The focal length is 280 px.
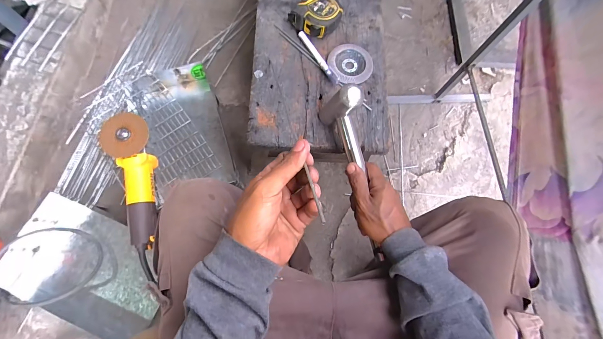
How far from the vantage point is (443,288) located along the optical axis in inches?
12.27

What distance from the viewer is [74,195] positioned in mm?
809

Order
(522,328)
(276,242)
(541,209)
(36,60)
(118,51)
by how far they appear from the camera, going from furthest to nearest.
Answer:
1. (118,51)
2. (36,60)
3. (541,209)
4. (522,328)
5. (276,242)

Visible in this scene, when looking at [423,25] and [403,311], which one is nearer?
[403,311]

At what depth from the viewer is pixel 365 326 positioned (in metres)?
0.362

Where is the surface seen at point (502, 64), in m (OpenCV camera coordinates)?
(0.702, -0.367, 0.960)

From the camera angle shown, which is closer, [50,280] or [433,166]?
[50,280]

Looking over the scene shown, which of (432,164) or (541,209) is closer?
(541,209)

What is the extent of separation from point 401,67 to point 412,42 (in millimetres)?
123

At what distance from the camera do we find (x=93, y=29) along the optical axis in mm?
932

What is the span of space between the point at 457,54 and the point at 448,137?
32.1 cm

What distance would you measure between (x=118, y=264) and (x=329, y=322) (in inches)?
22.72

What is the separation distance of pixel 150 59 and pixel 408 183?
0.958m

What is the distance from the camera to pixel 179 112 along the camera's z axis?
0.710m

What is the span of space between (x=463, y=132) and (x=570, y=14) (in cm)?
40.0

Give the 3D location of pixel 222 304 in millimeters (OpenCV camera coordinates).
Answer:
(-71, 120, 246)

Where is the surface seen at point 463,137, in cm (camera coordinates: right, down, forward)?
(54.1, -10.7, 91.8)

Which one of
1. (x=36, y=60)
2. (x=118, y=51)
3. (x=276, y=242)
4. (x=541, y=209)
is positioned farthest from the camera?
(x=118, y=51)

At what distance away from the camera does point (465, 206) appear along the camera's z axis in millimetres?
388

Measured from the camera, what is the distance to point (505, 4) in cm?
103.1

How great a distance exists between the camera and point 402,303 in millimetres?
335

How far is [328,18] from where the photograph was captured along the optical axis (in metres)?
0.483

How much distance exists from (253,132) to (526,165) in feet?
2.350
